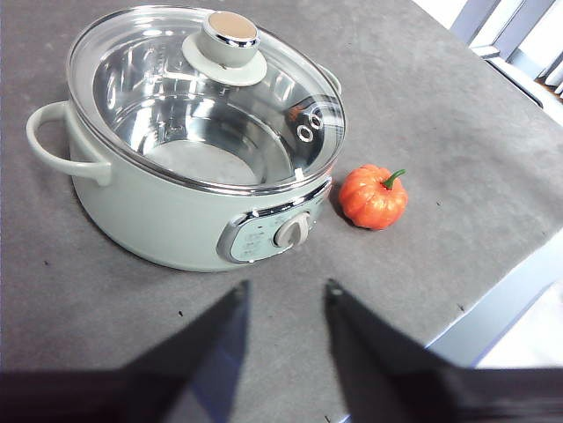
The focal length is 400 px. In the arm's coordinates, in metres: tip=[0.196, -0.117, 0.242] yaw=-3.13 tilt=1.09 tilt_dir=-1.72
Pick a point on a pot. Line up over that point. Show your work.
Pot: pixel (206, 127)
Where the gripper would land: below the image
Offset right in the image ≈ -0.041 m
Offset up in the image ≈ 0.323 m
Image right, in the arm's axes = (cos(yaw), sin(yaw)) = (cos(-3.13), sin(-3.13)) = (-1.000, -0.012)
Image up, in the arm's axes = (-sin(yaw), cos(yaw)) = (0.012, -1.000)
Move = offset right · image right + offset up · image up = -0.041 · (-1.000, -0.012) + 0.323 · (0.012, -1.000) = (0.045, -0.323) m
New position = tip + move = (0.196, -0.117) + (0.045, -0.323) = (0.241, -0.440) m
Distance to move = √(0.045² + (-0.323)²) = 0.326 m
Already lined up (within 0.02 m)? 0.326 ≥ 0.02, so no
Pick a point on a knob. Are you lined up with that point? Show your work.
Knob: pixel (292, 233)
Where the gripper would land: below the image
Offset right in the image ≈ 0.050 m
Offset up in the image ≈ 0.147 m
Image right, in the arm's axes = (cos(yaw), sin(yaw)) = (cos(-3.13), sin(-3.13)) = (-1.000, -0.012)
Image up, in the arm's axes = (-sin(yaw), cos(yaw)) = (0.012, -1.000)
Move = offset right · image right + offset up · image up = 0.050 · (-1.000, -0.012) + 0.147 · (0.012, -1.000) = (-0.048, -0.148) m
New position = tip + move = (0.196, -0.117) + (-0.048, -0.148) = (0.148, -0.265) m
Distance to move = √((-0.048)² + (-0.148)²) = 0.156 m
Lined up (within 0.02 m)? 0.156 ≥ 0.02, so no
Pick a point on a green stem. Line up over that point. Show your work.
Green stem: pixel (388, 184)
Where the gripper would land: below the image
Offset right in the image ≈ 0.180 m
Offset up in the image ≈ 0.270 m
Image right, in the arm's axes = (cos(yaw), sin(yaw)) = (cos(-3.13), sin(-3.13)) = (-1.000, -0.012)
Image up, in the arm's axes = (-sin(yaw), cos(yaw)) = (0.012, -1.000)
Move = offset right · image right + offset up · image up = 0.180 · (-1.000, -0.012) + 0.270 · (0.012, -1.000) = (-0.177, -0.272) m
New position = tip + move = (0.196, -0.117) + (-0.177, -0.272) = (0.019, -0.389) m
Distance to move = √((-0.177)² + (-0.272)²) = 0.325 m
Already lined up (within 0.02 m)? 0.325 ≥ 0.02, so no
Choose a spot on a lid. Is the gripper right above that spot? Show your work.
Lid: pixel (159, 99)
Where the gripper would land: below the image
Offset right in the image ≈ -0.093 m
Offset up in the image ≈ 0.303 m
Image right, in the arm's axes = (cos(yaw), sin(yaw)) = (cos(-3.13), sin(-3.13)) = (-1.000, -0.012)
Image up, in the arm's axes = (-sin(yaw), cos(yaw)) = (0.012, -1.000)
Move = offset right · image right + offset up · image up = -0.093 · (-1.000, -0.012) + 0.303 · (0.012, -1.000) = (0.097, -0.302) m
New position = tip + move = (0.196, -0.117) + (0.097, -0.302) = (0.293, -0.419) m
Distance to move = √(0.097² + (-0.302)²) = 0.317 m
Lined up (within 0.02 m)? 0.317 ≥ 0.02, so no
